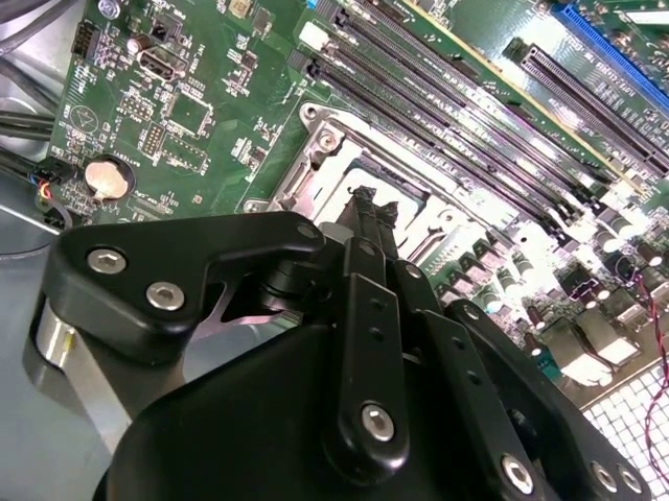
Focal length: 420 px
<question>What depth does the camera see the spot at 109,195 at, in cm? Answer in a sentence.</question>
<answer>Judging by eye, the spot at 109,195 is 20 cm from the camera.</answer>
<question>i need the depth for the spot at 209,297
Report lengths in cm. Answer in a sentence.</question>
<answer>The range from the camera to the spot at 209,297 is 9 cm.</answer>
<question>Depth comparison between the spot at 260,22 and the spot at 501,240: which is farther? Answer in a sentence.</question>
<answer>Of the spot at 260,22 and the spot at 501,240, the one sitting further away is the spot at 501,240.</answer>
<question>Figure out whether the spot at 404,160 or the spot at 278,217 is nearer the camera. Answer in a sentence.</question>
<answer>The nearer to the camera, of the spot at 278,217 and the spot at 404,160, is the spot at 278,217.</answer>
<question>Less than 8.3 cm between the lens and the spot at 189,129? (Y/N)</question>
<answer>N.</answer>
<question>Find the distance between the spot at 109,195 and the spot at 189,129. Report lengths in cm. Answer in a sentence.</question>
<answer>distance from the spot at 109,195 to the spot at 189,129 is roughly 5 cm</answer>
